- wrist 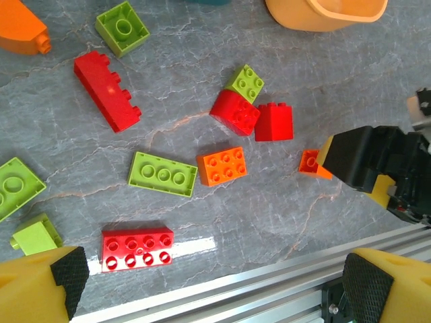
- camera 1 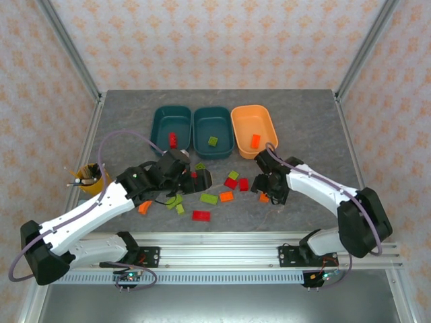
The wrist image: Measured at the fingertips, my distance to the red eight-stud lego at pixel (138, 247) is 16.7 centimeters.
